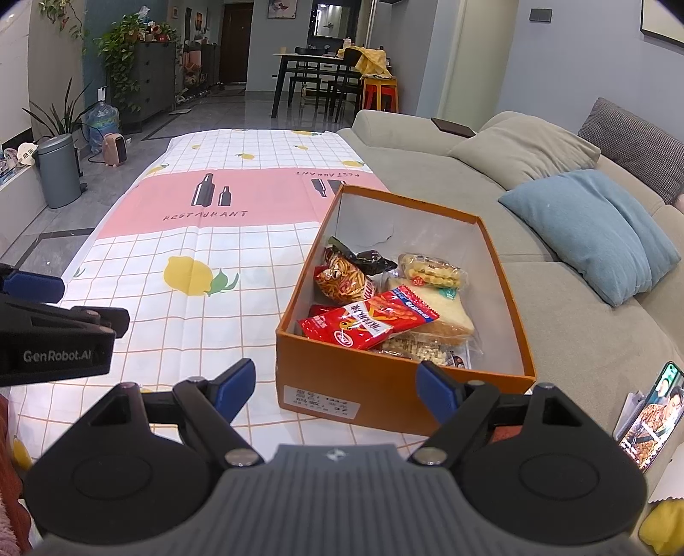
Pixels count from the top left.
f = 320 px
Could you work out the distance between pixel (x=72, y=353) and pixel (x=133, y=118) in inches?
131.2 inches
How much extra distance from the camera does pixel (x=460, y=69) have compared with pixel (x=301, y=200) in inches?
58.7 inches
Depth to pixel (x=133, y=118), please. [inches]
90.0 inches
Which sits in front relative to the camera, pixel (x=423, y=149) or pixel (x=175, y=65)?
pixel (x=423, y=149)
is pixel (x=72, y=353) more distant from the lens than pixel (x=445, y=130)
no
